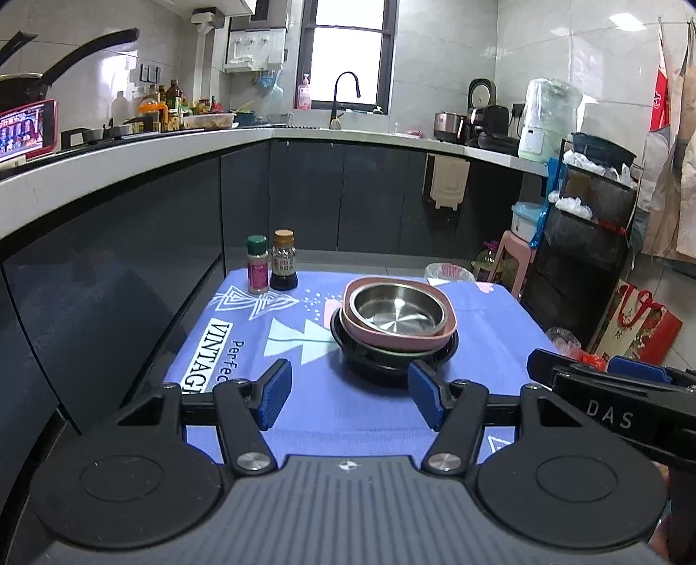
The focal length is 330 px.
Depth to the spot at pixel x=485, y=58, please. 5.6 feet
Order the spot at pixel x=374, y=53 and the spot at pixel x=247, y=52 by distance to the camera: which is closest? The spot at pixel x=247, y=52
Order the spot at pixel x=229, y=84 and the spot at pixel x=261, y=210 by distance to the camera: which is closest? The spot at pixel x=261, y=210
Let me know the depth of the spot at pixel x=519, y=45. 4.6 feet
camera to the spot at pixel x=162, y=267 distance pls 1.8 feet
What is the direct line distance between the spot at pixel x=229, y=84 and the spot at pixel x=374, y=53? 3.3 feet
